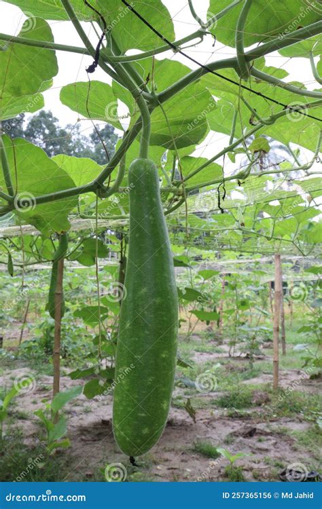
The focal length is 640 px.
I'd like the distance from the camera to the small green seedling @ (56,421). Measure in cm. A rough figure will do. Return JSON.
=> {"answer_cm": 240}
I'd like the distance from the camera to the bottle gourd @ (145,319). Measure in cm. A rough figure will do. Return JSON.
=> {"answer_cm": 104}
I'd like the distance from the camera to point (148,242). Measure in cm. A rough figure will do. Return JSON.
=> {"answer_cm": 107}
I'd like the distance from the camera to point (60,208). Measure in cm. A rough figure will do. Return JSON.
=> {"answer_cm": 153}
I'd like the distance from the camera to point (8,51). Measure in cm. A rough figure will do. Return JSON.
=> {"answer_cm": 123}
